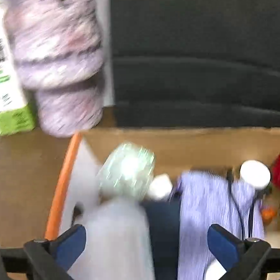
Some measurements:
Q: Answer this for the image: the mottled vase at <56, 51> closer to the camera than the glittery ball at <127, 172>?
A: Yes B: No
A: B
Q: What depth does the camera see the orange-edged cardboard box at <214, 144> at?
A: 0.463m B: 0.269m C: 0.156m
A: B
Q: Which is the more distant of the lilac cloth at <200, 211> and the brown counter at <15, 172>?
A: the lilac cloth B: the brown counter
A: B
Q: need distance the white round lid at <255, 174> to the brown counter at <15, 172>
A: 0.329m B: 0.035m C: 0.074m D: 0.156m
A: A
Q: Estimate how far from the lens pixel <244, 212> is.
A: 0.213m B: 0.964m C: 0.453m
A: A
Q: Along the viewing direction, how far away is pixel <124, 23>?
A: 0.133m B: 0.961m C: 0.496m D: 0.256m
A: D
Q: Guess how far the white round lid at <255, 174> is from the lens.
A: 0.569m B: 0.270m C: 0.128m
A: B
